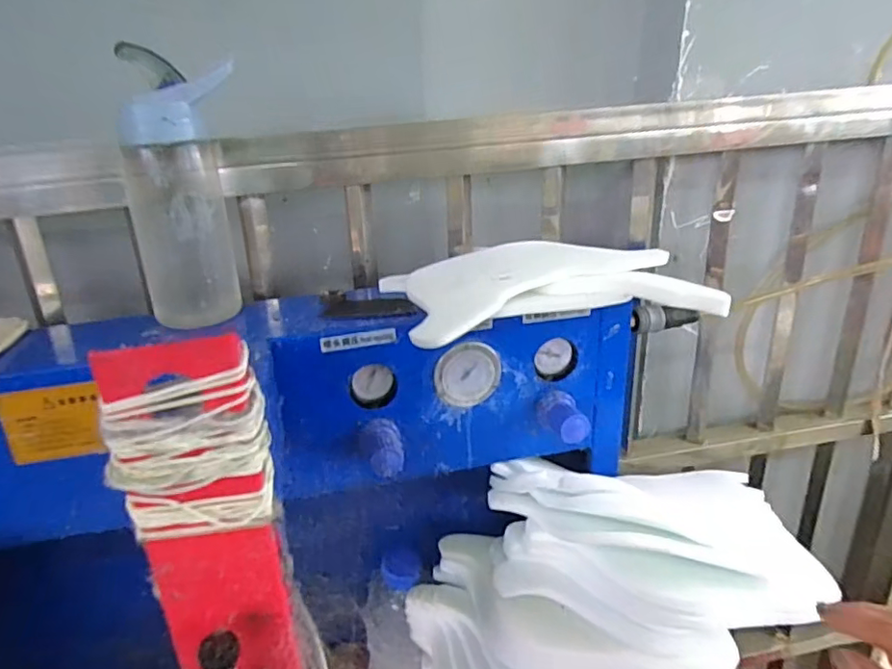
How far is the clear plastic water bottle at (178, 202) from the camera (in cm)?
45.4
